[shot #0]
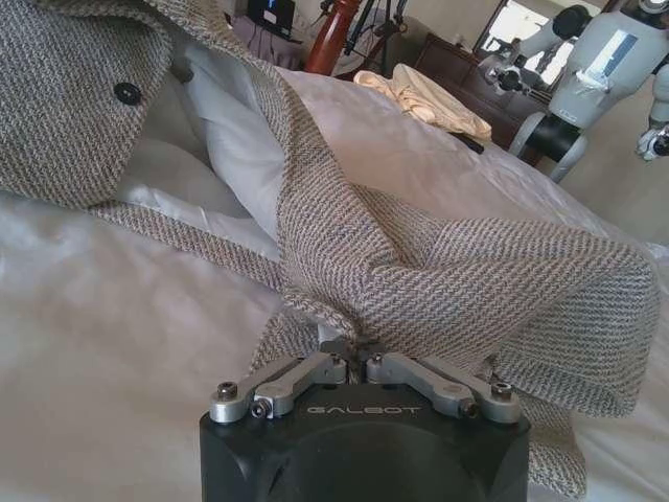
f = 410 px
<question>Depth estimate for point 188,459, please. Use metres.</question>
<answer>0.212 m.</answer>
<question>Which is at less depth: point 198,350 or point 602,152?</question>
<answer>Point 198,350.</answer>
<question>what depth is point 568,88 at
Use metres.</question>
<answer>1.571 m.</answer>
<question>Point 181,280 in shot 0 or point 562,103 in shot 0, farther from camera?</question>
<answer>Point 562,103 in shot 0.</answer>
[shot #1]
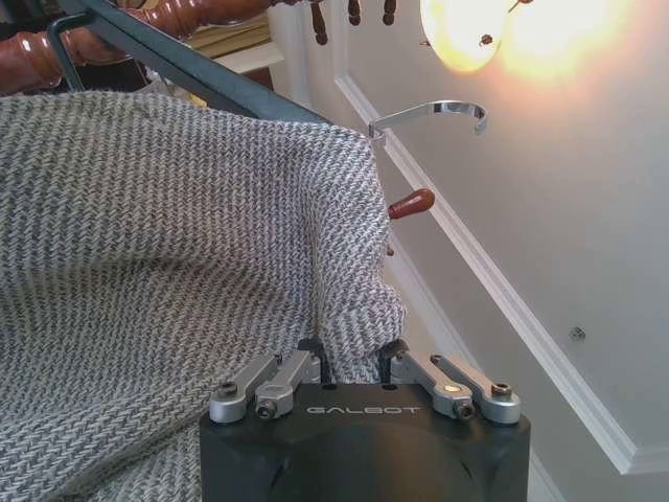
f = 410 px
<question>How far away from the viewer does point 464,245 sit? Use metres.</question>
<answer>3.092 m.</answer>
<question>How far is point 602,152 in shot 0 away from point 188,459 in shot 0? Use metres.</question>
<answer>3.593 m.</answer>
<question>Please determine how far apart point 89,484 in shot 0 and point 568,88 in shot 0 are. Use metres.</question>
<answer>1.882 m.</answer>
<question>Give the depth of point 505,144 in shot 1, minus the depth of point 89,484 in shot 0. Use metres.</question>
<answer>2.171 m.</answer>
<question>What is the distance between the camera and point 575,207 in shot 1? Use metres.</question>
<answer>2.052 m.</answer>
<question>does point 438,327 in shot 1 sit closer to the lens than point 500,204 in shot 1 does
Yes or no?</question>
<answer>No.</answer>
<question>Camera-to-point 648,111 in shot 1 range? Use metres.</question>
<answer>1.553 m.</answer>
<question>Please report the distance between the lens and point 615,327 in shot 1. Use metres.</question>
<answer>2.099 m.</answer>
